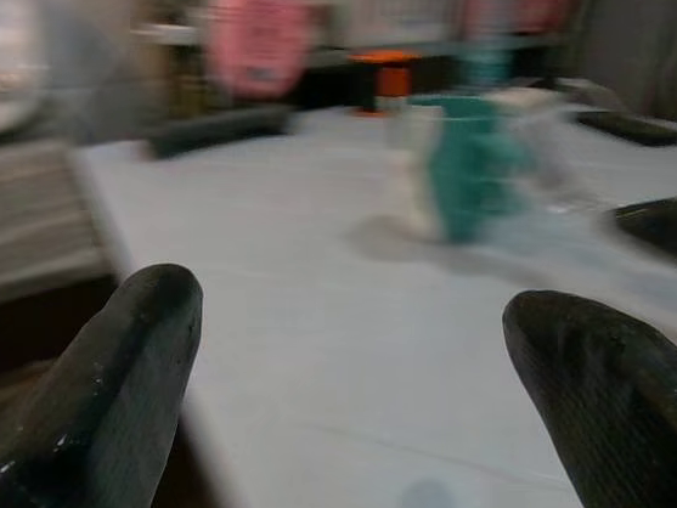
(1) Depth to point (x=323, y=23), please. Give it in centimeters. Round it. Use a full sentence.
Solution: Point (x=323, y=23) has a depth from the camera of 80 centimeters.
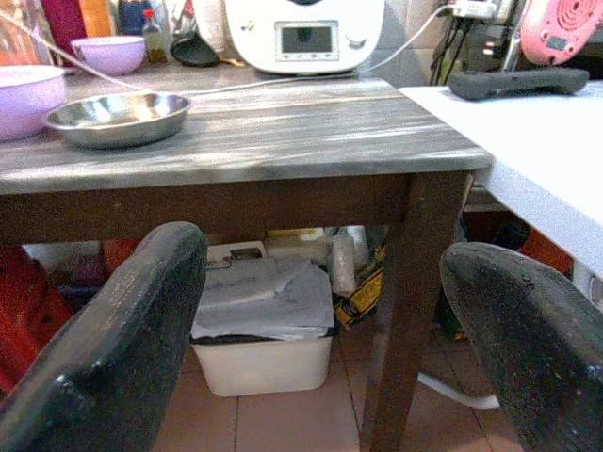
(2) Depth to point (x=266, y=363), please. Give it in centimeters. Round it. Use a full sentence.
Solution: Point (x=266, y=363) has a depth from the camera of 90 centimeters.
